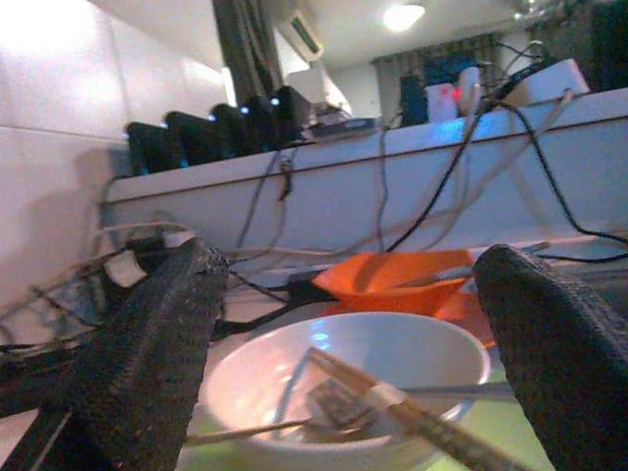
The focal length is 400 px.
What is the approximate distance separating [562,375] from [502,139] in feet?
1.857

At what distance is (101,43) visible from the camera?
2.595 ft

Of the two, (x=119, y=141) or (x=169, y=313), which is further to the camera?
(x=119, y=141)

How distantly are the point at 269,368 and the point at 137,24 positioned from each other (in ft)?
3.052

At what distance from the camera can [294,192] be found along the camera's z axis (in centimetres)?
64.5

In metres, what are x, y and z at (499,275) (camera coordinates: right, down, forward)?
(0.041, 0.009, 0.088)

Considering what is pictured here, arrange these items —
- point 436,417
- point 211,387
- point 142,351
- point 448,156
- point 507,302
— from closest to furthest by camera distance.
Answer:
point 142,351
point 507,302
point 436,417
point 211,387
point 448,156

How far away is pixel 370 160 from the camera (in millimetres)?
607

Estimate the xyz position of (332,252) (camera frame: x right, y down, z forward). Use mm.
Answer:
(26, 29, 641)

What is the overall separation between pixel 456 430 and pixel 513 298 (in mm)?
83

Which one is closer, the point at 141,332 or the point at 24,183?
the point at 141,332

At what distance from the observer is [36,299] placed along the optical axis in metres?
0.587

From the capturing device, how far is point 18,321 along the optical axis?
556 millimetres

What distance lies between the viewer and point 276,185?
2.135 feet

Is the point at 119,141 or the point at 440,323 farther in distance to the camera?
the point at 119,141

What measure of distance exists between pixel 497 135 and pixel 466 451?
52.0 centimetres

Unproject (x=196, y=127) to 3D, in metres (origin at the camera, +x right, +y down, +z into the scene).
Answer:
(-0.226, -0.204, 0.749)

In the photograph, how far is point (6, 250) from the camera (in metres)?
0.555

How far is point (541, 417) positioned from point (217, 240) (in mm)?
659

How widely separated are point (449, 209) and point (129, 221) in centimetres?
57.0

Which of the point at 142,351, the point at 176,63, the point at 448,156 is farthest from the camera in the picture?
the point at 176,63

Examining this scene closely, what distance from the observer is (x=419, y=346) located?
0.268m

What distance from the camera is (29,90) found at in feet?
2.048
